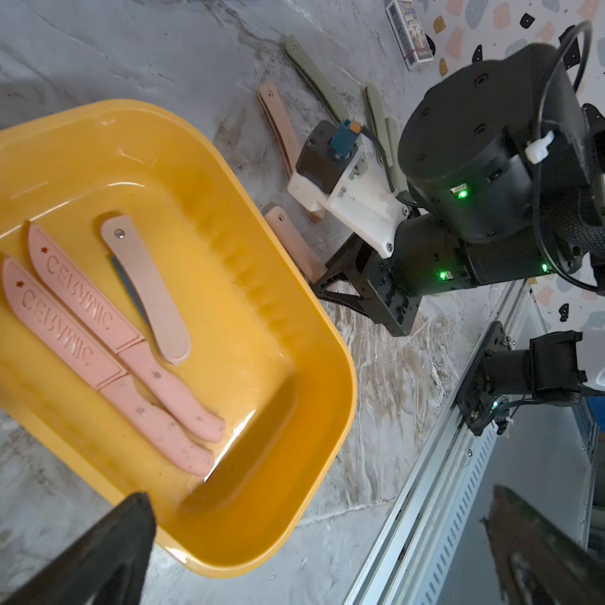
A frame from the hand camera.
left or right from the jaws to the yellow tub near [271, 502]: Left
the yellow tub observed depth: 23 cm
